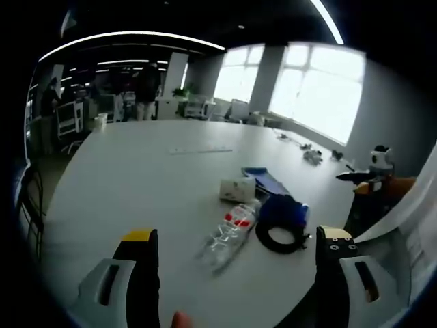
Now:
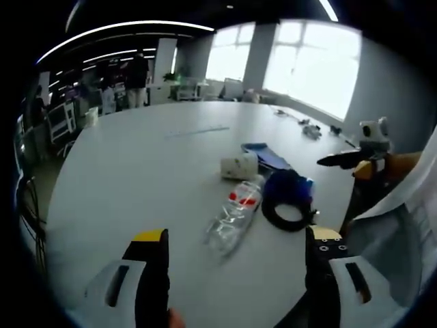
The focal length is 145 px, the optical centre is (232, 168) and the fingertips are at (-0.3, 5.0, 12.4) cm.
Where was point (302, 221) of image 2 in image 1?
[294, 244]
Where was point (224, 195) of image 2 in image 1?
[221, 215]
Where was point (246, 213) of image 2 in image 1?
[239, 233]
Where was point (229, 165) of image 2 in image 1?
[227, 187]
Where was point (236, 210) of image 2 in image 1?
[231, 230]
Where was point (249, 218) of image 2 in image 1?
[243, 238]
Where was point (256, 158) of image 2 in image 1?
[254, 182]
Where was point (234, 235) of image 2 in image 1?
[227, 252]
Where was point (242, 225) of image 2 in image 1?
[235, 244]
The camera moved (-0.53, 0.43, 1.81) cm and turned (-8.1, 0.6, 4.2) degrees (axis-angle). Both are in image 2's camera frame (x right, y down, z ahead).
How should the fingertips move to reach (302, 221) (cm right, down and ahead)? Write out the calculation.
In image 1: (294, 244)
Lens distortion: too large to triangulate
Estimated depth ~ 25.9 cm
Right of the camera ~ 14.3 cm
Down from the camera ~ 10.9 cm
Offset = (right, down, depth) - fingertips = (14.3, 10.9, 25.9) - (-0.3, 5.0, 12.4) = (14.6, 5.9, 13.5) cm
Would the fingertips close on that exact spot? no
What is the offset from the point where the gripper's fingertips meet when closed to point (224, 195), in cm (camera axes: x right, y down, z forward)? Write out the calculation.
In image 1: (221, 215)
Lens distortion: small
With the camera's turn undone = (221, 215) rotated by (8.1, -0.6, -4.2) degrees = (222, 194)
Disparity in x = 222 - 224 = -2 px, too small to triangulate
Estimated depth ~ 30.5 cm
Right of the camera = (x - centre x) * depth / focal length = (224 - 232) * 30.5 / 145 = -1.7 cm
Down from the camera = (y - centre y) * depth / focal length = (195 - 168) * 30.5 / 145 = 5.7 cm
Offset = (right, down, depth) - fingertips = (-1.7, 5.7, 30.5) - (-0.3, 5.0, 12.4) = (-1.4, 0.7, 18.1) cm
Would the fingertips close on that exact spot? no
